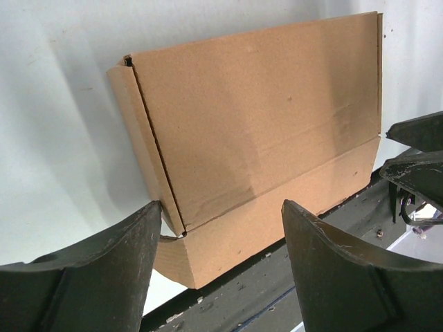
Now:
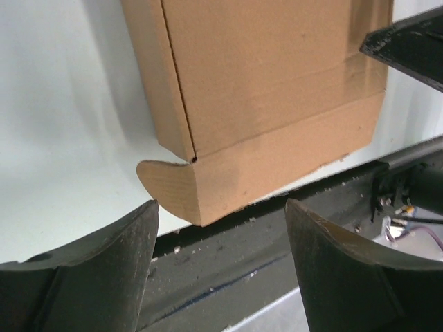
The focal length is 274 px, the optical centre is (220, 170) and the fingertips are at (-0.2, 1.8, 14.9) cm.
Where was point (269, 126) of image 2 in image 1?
[259, 190]
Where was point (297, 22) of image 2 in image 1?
[283, 88]
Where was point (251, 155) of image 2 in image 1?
[242, 219]
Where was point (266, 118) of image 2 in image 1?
[256, 183]
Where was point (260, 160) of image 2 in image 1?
[252, 222]
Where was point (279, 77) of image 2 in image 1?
[267, 145]
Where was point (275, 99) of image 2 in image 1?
[264, 163]
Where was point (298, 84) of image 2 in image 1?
[287, 145]
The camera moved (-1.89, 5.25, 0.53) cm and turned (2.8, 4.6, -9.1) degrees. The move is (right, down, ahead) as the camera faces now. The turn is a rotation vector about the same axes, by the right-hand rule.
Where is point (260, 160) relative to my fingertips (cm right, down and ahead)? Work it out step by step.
Match in image 1: (252, 222)
Lens distortion: small
With the camera's turn undone = (252, 222) rotated by (-2.8, -4.6, 9.1) degrees = (220, 238)
Parallax in y = 238 - 160 = 78 px
Pixels from centre = 238 - 170 = 68 px
Depth = (focal length * move down - pixels from centre * move ahead) / parallax = (274 * 5.25 - 68 * 0.53) / 78 = (1438.5 - 36.04) / 78 = 1402.46 / 78 = 18.0 cm
Right of the camera = (x - centre x) * depth / focal length = (260 - 220) * 18.0 / 274 = 2.6 cm
Down from the camera = (y - centre y) * depth / focal length = (160 - 170) * 18.0 / 274 = -0.7 cm
From the fingertips = (right, down, depth) - fingertips = (2.6, -0.7, 18.0) - (-0.2, 1.8, 14.9) = (2.8, -2.5, 3.1) cm
If I closed now, would that point be between the fingertips? no
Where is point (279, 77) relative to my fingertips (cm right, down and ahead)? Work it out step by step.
Match in image 1: (267, 145)
Lens distortion: small
With the camera's turn undone = (267, 145) rotated by (-2.8, -4.6, 9.1) degrees = (247, 165)
Parallax in y = 165 - 77 = 88 px
Pixels from centre = 165 - 170 = -5 px
Depth = (focal length * move down - pixels from centre * move ahead) / parallax = (274 * 5.25 - (-5) * 0.53) / 88 = (1438.5 - (-2.65)) / 88 = 1441.15 / 88 = 16.4 cm
Right of the camera ≈ 3.6 cm
Down from the camera ≈ -5.7 cm
From the fingertips = (right, down, depth) - fingertips = (3.6, -5.7, 16.4) - (-0.2, 1.8, 14.9) = (3.8, -7.5, 1.5) cm
If I closed now, would that point be between the fingertips? no
